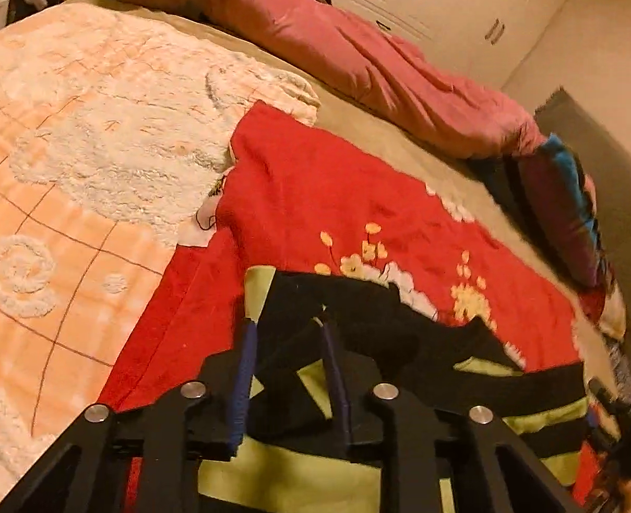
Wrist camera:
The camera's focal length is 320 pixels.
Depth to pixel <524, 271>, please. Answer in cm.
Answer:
56.2 cm
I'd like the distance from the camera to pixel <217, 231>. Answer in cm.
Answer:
25.0 cm
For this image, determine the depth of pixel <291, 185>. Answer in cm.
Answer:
32.0 cm
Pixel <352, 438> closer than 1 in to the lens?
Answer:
no
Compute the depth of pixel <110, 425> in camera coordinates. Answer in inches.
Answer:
2.3 in
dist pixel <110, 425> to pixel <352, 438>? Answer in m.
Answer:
0.058 m
